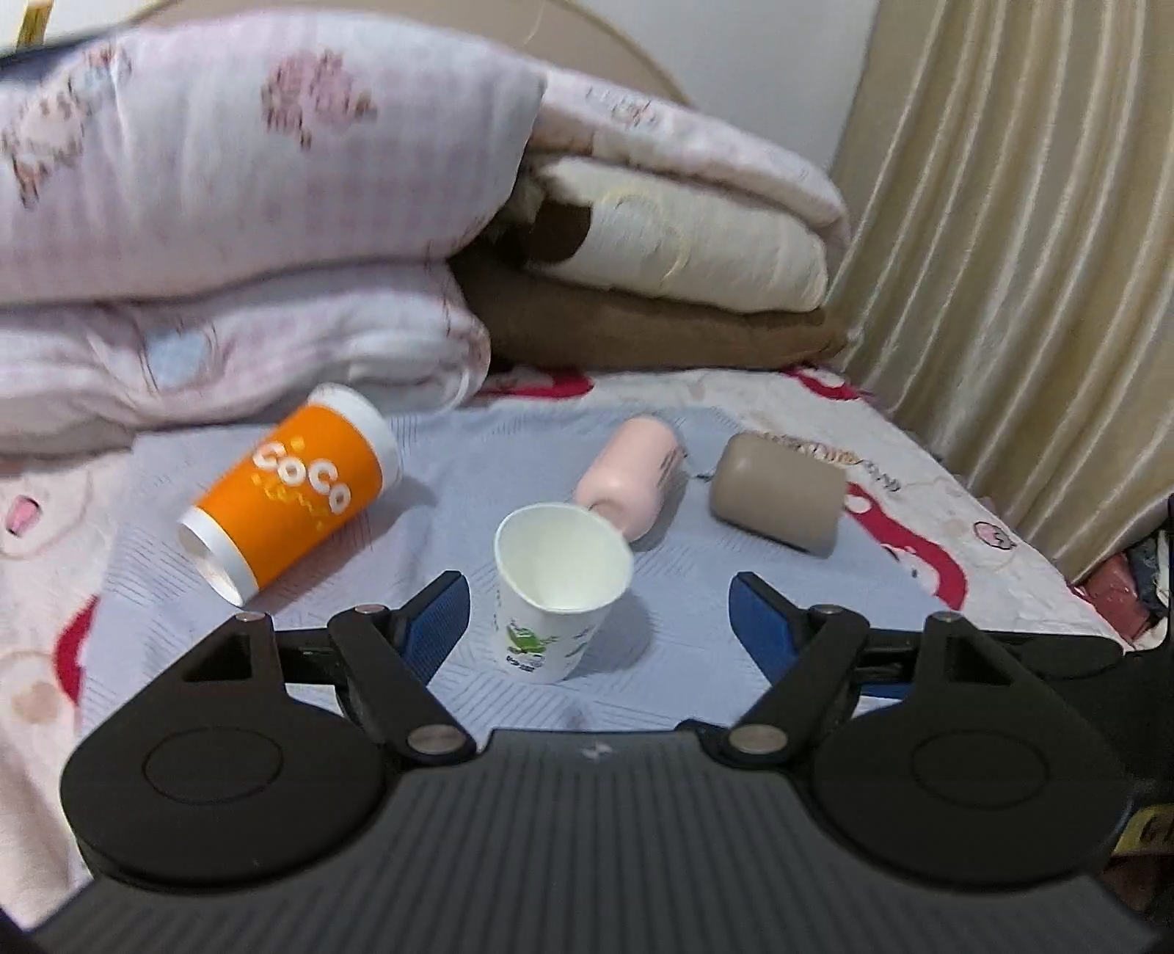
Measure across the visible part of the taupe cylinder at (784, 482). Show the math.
True size ≈ 7.4 cm
Edges: (765, 535), (796, 450)
Size in the image = √((796 − 765)² + (535 − 450)²) = 90 px
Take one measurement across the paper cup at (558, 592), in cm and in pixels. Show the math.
True size ≈ 5.8 cm
Edges: (498, 592), (622, 594)
Size in the image = √((622 − 498)² + (594 − 592)²) = 124 px
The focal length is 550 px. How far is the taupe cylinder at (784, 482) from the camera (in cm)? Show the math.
Depth = focal length × true size / size in the image = 550 × 7.4 / 90 = 45.2 cm
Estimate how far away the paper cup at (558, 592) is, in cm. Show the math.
Depth = focal length × true size / size in the image = 550 × 5.8 / 124 = 25.7 cm
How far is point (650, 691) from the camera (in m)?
0.294
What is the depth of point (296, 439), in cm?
28.6
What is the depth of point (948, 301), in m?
1.009
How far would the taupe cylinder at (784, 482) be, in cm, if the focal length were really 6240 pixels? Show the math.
Depth = focal length × true size / size in the image = 6240 × 7.4 / 90 = 513.1 cm
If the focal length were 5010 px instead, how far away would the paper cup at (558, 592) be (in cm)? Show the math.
Depth = focal length × true size / size in the image = 5010 × 5.8 / 124 = 234.3 cm
